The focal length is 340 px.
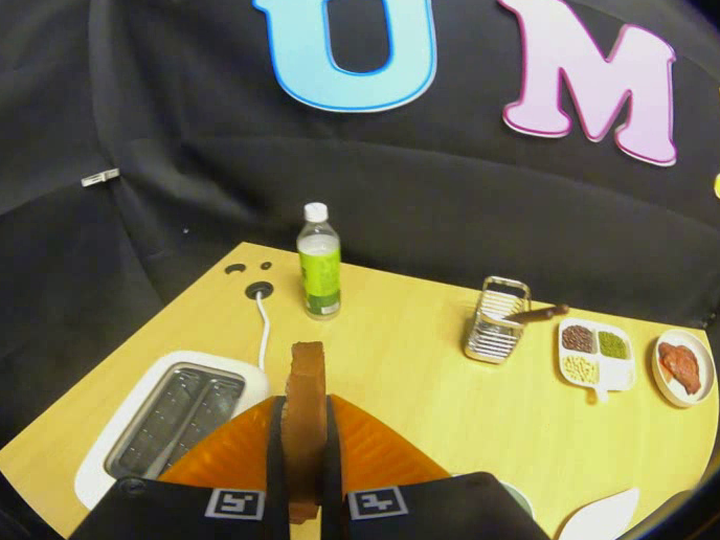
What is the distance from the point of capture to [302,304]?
0.609m

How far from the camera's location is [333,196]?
0.682 metres

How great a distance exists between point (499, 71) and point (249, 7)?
19.26 inches

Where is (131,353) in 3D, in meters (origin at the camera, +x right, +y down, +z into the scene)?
(-0.370, 0.163, 0.459)

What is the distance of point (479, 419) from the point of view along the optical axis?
0.403 m

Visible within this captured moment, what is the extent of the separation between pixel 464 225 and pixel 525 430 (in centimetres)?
43.0

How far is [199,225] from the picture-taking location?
32.88 inches

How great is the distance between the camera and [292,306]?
1.984 ft

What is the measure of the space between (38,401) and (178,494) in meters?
0.907

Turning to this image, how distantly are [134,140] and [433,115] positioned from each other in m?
0.717

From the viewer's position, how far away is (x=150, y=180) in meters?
0.733

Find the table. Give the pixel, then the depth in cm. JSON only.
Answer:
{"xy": [424, 384], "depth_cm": 46.0}

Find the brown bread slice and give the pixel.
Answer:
(306, 415)

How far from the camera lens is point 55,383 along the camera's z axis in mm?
556

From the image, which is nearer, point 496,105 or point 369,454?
point 369,454

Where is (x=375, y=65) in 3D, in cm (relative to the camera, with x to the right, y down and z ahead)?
(4.2, -40.2, 49.4)

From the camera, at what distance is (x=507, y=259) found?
64.8cm

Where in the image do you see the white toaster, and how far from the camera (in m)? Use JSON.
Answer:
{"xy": [167, 421], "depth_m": 0.227}

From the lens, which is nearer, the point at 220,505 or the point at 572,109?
the point at 220,505
